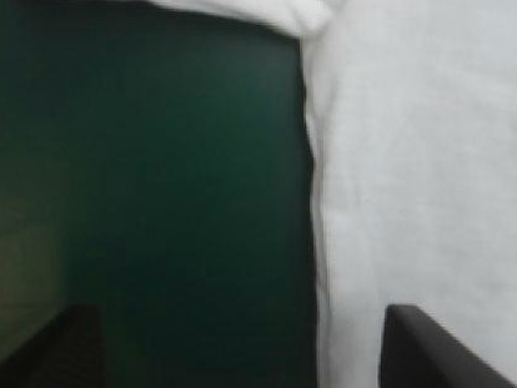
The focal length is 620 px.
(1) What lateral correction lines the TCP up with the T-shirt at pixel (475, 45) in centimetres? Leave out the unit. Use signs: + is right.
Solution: +5
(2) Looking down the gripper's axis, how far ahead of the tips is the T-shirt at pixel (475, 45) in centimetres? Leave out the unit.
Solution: 4
